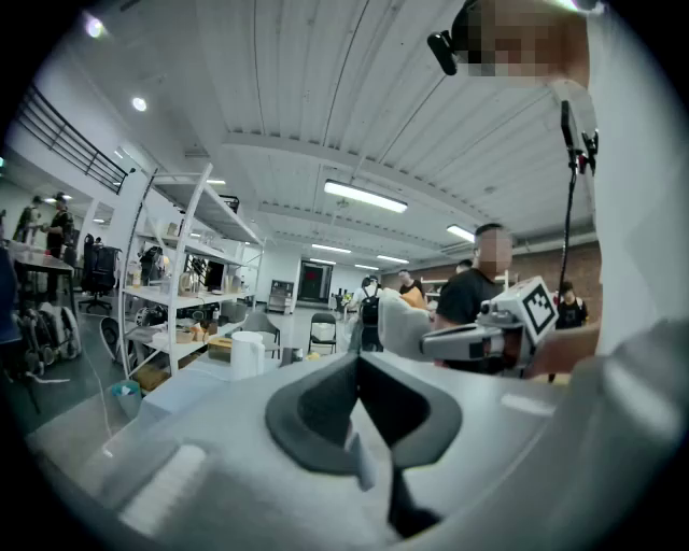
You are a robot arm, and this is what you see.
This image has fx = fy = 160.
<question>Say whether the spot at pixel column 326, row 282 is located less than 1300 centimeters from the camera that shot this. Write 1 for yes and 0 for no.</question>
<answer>1</answer>
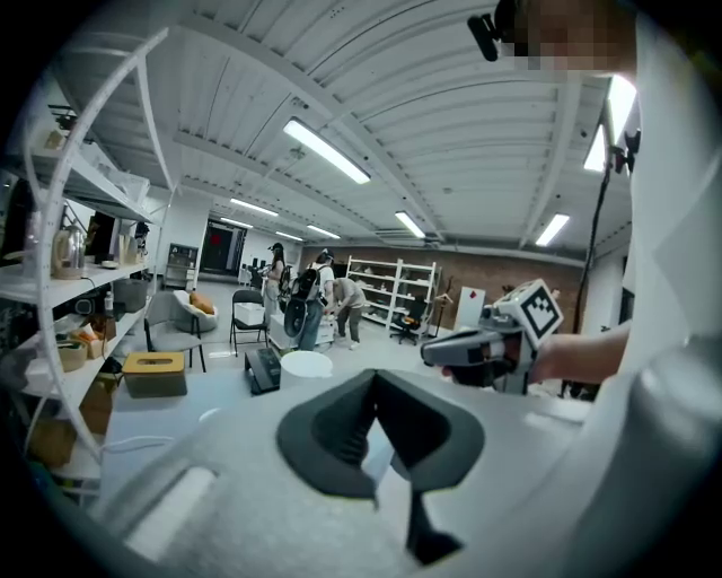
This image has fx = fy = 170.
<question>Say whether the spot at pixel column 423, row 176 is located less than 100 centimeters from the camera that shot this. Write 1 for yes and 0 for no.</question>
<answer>0</answer>
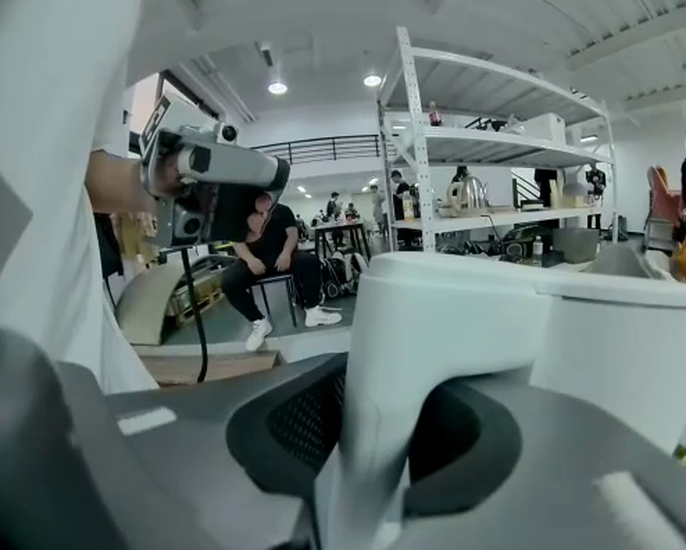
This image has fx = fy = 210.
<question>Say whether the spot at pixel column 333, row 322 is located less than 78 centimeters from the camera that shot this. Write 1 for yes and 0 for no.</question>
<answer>0</answer>
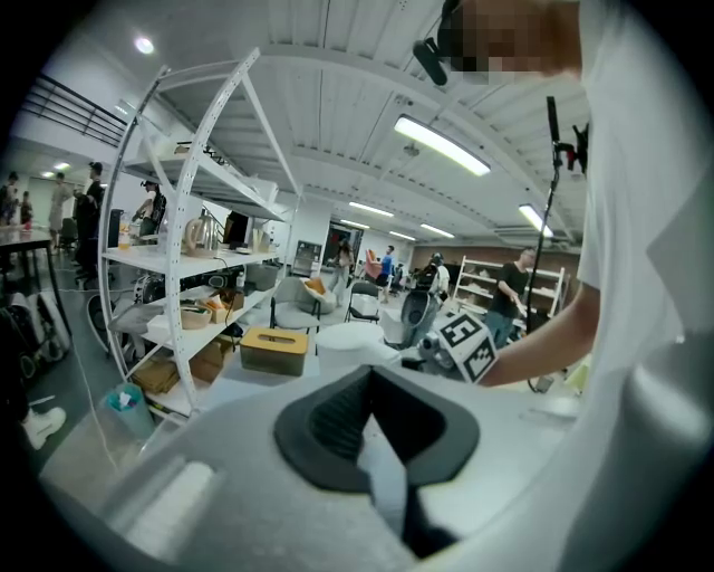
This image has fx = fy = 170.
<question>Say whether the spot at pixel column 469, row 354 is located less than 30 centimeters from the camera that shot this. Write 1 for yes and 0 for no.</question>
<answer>1</answer>
